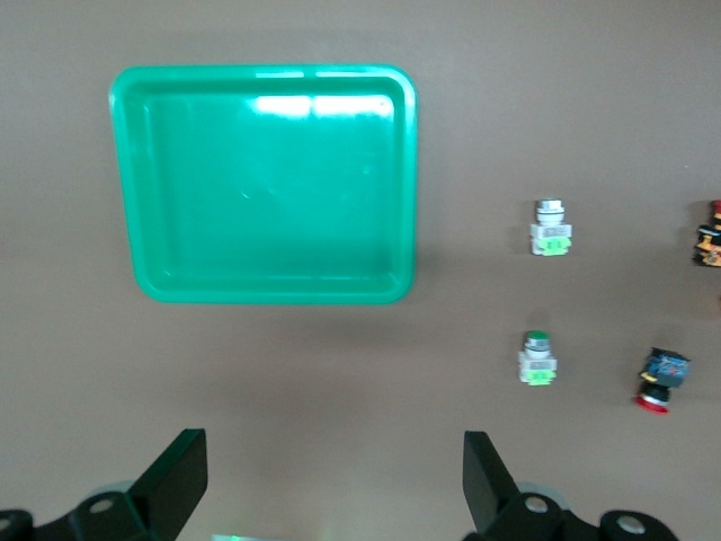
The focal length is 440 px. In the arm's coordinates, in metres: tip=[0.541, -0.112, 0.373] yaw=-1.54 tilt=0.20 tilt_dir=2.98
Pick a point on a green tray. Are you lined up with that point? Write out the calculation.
Green tray: at (268, 175)
Where the gripper would land: (366, 240)
Gap right in the image ≈ -0.114 m
Gap up in the image ≈ 0.080 m
Image right, in the arm's axes = (cos(yaw), sin(yaw)) = (cos(-1.54), sin(-1.54)) = (0.031, -1.000)
Image up, in the arm's axes = (-sin(yaw), cos(yaw)) = (1.000, 0.031)
Move = gap right × image right + gap up × image up = -0.114 × (0.031, -1.000) + 0.080 × (1.000, 0.031) = (0.076, 0.116) m
New position = tip + move = (0.541, -0.112) + (0.076, 0.116) = (0.617, 0.004) m
Distance to move = √(0.076² + 0.116²) = 0.139 m
Lined up (within 0.02 m)? 0.139 ≥ 0.02, so no
